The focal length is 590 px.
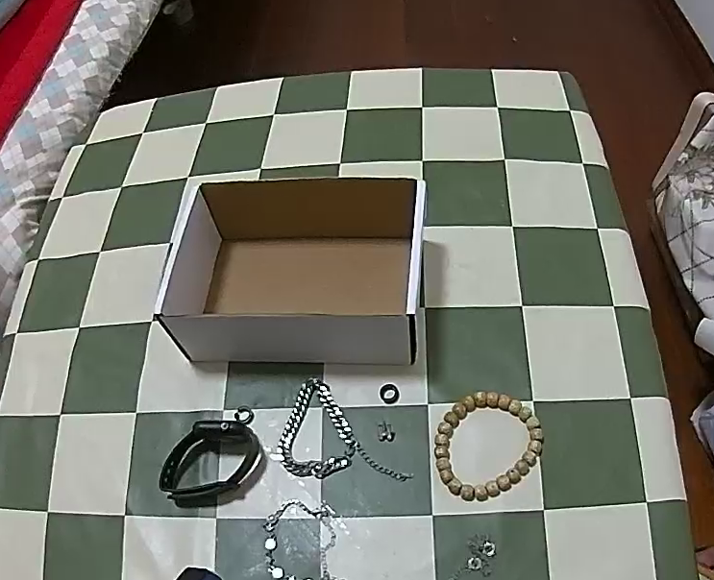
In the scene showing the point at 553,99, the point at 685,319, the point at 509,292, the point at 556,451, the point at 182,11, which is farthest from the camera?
the point at 182,11

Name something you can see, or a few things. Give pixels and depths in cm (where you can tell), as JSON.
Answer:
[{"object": "black band", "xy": [212, 466]}, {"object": "wooden bead bracelet", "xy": [487, 448]}, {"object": "green-and-white checked table", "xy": [577, 287], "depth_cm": 45.7}, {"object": "thick silver chain", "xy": [316, 426]}, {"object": "small black ring", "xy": [391, 395]}, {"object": "thin silver bracelet", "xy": [298, 548]}]

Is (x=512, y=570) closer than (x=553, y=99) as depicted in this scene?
Yes

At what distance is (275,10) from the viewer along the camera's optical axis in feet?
5.115

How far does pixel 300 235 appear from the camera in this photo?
19.84 inches

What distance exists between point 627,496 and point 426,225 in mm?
275

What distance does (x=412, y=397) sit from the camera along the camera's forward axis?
0.421 m

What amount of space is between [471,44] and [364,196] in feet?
3.621

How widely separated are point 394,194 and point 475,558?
0.272m

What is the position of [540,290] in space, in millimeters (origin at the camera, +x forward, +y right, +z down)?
(459, 146, -2)

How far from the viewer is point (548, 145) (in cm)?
54.8

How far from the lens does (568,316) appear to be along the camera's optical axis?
1.455ft

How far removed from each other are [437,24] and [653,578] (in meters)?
1.433

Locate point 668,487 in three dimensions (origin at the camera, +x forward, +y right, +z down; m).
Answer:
(0.361, 0.219, 0.136)

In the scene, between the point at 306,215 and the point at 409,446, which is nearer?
the point at 409,446

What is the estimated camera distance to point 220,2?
1631 millimetres

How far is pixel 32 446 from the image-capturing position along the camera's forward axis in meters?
0.434

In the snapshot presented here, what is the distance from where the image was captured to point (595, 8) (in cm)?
148.1
